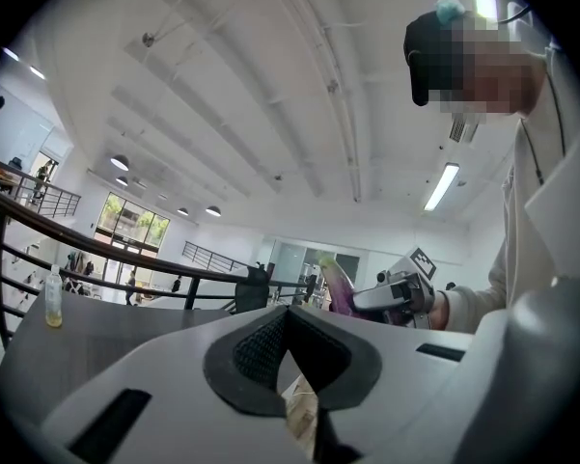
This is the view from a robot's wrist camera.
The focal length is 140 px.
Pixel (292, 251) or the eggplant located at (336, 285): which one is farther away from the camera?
Pixel (292, 251)
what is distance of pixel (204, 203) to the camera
Roughly 6.60 metres
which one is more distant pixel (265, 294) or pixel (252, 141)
Pixel (252, 141)
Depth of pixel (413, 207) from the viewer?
Roughly 2.99 metres
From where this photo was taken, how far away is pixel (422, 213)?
Roughly 2.83 metres
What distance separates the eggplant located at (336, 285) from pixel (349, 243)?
Roughly 3.57 metres
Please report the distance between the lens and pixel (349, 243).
Roughly 3.47 metres
